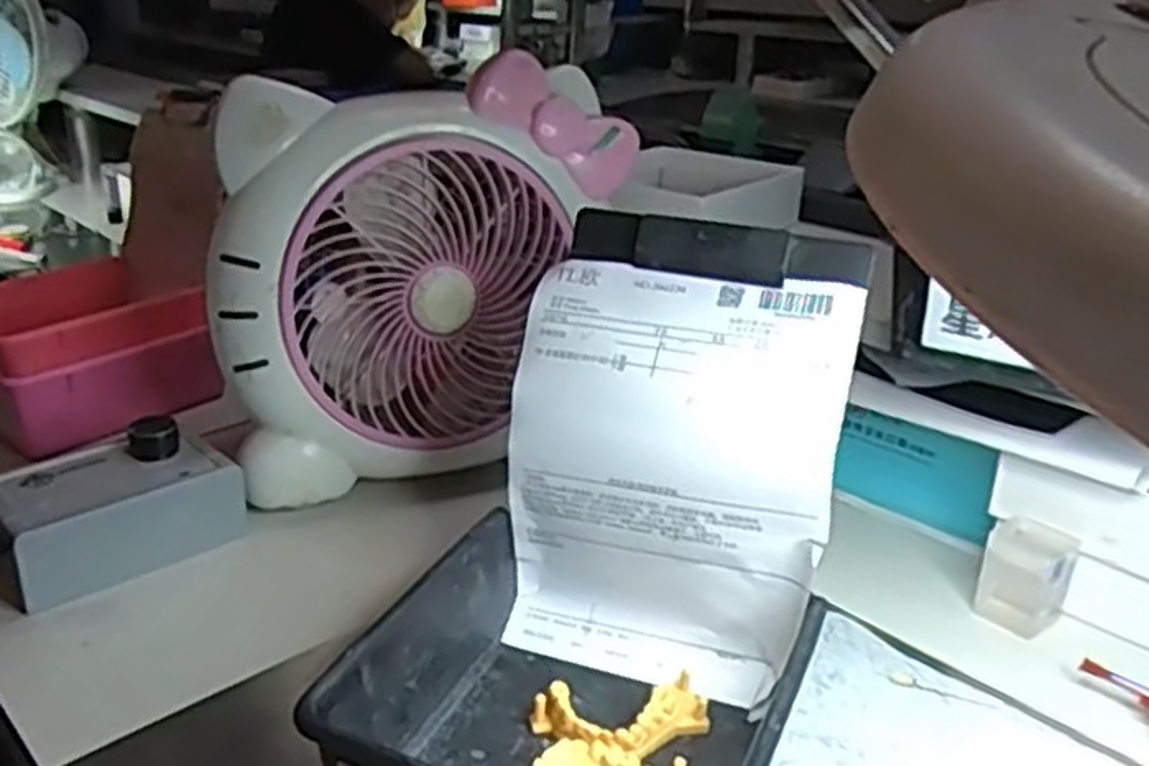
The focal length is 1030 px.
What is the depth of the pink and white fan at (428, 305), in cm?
65.7
